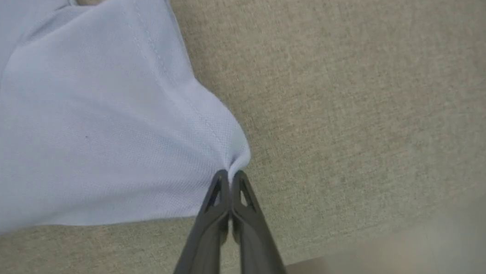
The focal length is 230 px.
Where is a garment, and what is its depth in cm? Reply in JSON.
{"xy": [76, 143], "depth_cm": 13.5}
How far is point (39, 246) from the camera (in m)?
0.143
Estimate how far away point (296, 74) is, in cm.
14.3
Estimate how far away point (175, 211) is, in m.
0.139
